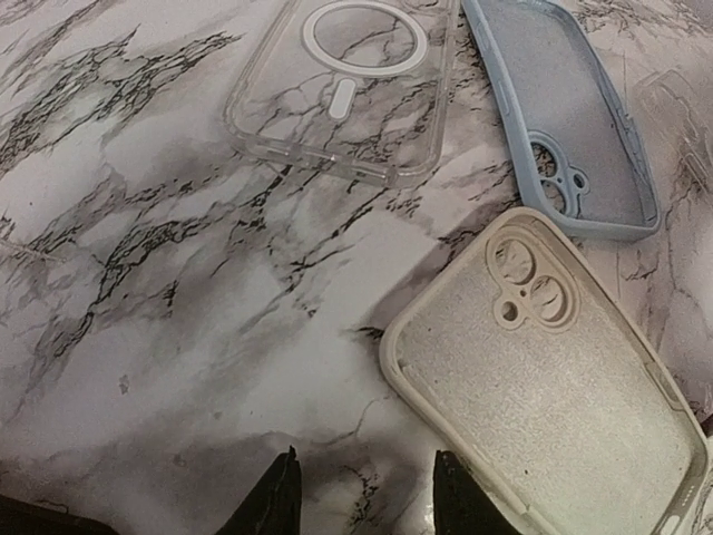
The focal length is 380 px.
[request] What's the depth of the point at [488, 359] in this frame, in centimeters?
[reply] 11.3 cm.
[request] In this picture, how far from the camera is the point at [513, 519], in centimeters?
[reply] 10.0 cm.
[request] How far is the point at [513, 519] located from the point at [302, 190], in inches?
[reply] 5.1 in.
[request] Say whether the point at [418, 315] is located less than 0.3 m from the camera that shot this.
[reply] Yes.
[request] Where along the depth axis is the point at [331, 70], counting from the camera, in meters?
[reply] 0.135 m.
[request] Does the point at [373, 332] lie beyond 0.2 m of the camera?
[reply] No.
